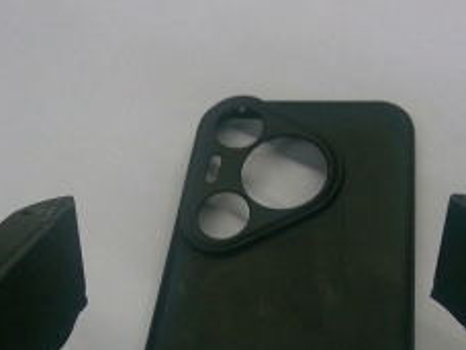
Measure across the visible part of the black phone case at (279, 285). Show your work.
Real size ≈ 7.5 cm
Edges: (161, 285), (411, 287)
Size in pixels = sqrt((411 - 161)^2 + (287 - 285)^2) = 250 px
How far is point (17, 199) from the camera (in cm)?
18.3
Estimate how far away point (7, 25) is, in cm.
24.0
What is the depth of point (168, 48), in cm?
20.6
